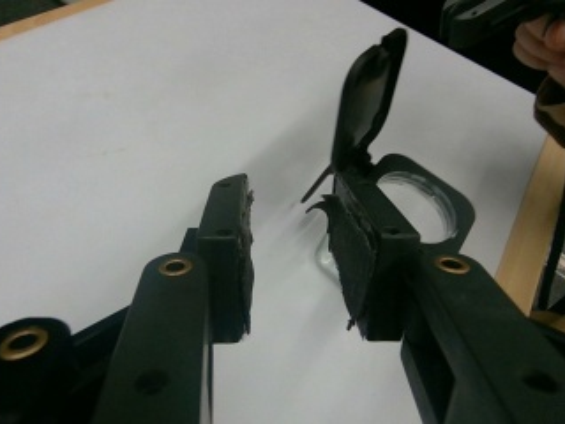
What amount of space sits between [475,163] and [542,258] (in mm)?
119

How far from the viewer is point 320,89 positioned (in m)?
0.45

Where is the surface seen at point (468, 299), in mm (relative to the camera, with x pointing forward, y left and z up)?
(66, -31, -15)

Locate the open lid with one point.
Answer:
(369, 98)

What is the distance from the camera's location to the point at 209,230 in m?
0.08

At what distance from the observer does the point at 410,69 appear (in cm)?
51.8

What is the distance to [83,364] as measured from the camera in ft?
0.21

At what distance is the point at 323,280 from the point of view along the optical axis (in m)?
0.30

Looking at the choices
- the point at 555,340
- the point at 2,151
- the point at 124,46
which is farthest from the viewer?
the point at 124,46

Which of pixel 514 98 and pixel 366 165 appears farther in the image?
pixel 514 98

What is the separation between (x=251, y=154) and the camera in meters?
0.36

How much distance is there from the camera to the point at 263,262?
0.30 meters

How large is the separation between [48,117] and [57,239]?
125 mm

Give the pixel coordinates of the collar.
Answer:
[421,198]

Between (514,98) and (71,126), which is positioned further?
(514,98)

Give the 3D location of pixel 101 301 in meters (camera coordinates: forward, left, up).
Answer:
(0.246, 0.120, -0.059)

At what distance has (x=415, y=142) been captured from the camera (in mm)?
433

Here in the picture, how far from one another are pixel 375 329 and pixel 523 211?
409 mm

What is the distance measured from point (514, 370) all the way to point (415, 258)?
1.15 inches
